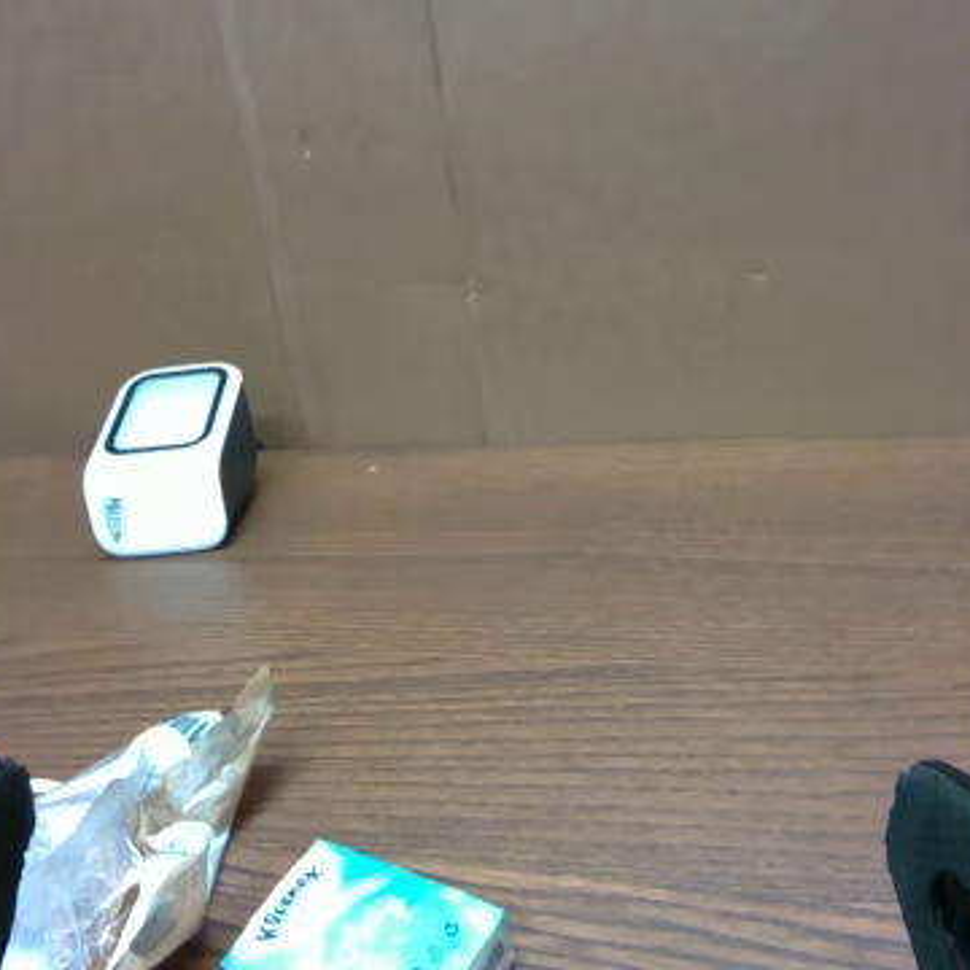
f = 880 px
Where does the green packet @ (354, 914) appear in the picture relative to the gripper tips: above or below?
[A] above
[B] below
[B]

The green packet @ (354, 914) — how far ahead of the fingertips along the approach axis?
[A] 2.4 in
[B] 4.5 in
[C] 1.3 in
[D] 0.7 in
[B]

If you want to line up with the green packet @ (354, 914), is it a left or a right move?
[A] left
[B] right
[A]

